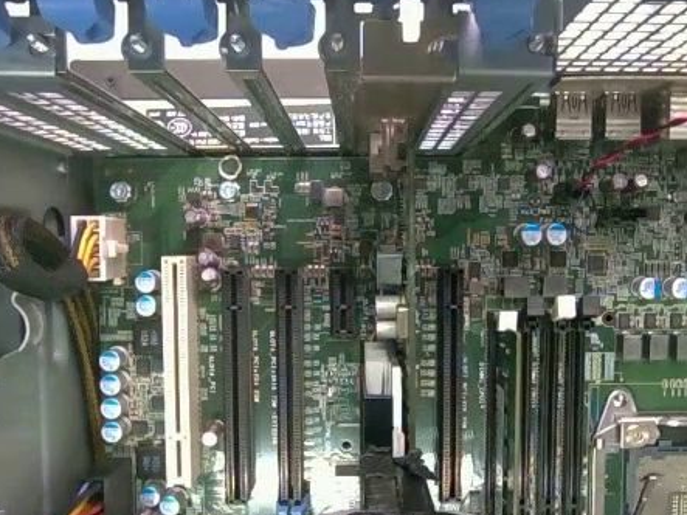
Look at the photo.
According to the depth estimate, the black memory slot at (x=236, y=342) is 234 millimetres from the camera.
